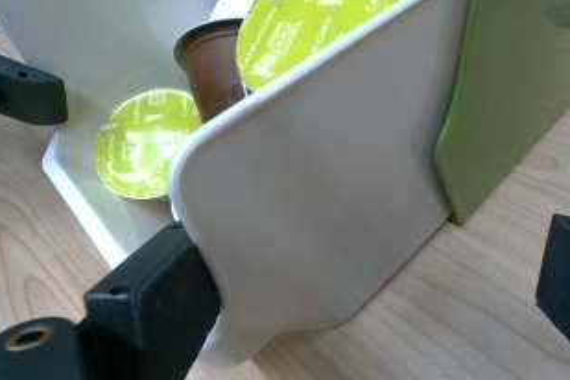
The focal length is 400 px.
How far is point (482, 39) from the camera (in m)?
0.109
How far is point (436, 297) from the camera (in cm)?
16.6
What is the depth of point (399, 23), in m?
0.075
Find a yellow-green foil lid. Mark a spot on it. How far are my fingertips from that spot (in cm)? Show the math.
Where the fingertips would meet: at (372, 248), depth ≈ 11.2 cm
Yellow-green foil lid: at (146, 128), depth ≈ 16.0 cm
Forward = object depth - fingertip depth = 16.0 - 11.2 = 4.8 cm
Right of the fingertips ≈ -8.6 cm
Down from the fingertips ≈ -4.5 cm
Distance = sqrt(forward^2 + right^2 + down^2) = sqrt(4.8^2 + (-8.6)^2 + (-4.5)^2) = 10.8 cm
